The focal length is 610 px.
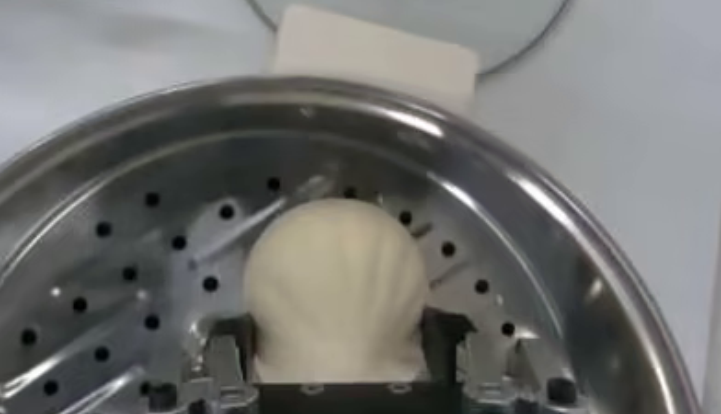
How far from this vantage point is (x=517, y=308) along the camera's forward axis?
10.90 inches

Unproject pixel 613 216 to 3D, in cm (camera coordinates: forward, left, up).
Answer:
(45.6, -18.3, -0.6)

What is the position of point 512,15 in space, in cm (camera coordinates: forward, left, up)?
(45.2, -11.1, 14.1)

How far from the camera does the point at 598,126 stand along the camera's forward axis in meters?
0.46

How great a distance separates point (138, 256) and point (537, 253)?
0.17 m

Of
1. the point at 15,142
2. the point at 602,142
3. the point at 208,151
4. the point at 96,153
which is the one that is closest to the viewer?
the point at 96,153

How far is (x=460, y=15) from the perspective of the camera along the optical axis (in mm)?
446

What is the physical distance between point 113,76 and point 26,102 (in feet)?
0.21

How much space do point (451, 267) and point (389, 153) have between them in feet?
0.20

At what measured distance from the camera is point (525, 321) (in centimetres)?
27.5

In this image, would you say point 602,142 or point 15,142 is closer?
point 15,142

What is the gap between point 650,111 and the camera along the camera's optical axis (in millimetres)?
467

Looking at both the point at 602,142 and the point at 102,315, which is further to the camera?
the point at 602,142

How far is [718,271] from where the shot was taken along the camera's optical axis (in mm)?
465

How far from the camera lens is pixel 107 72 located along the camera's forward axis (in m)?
0.40

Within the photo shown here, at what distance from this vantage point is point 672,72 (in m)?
0.47

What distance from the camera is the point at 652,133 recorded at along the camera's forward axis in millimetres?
465

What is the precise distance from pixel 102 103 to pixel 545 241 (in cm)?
31.2

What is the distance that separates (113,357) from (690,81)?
0.45 meters

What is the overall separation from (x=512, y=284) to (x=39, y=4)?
37.0cm

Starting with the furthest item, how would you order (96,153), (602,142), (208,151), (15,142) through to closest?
(602,142)
(15,142)
(208,151)
(96,153)

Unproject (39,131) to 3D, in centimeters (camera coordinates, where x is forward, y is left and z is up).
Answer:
(40.3, 22.3, 5.2)

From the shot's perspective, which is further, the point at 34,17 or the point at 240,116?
the point at 34,17
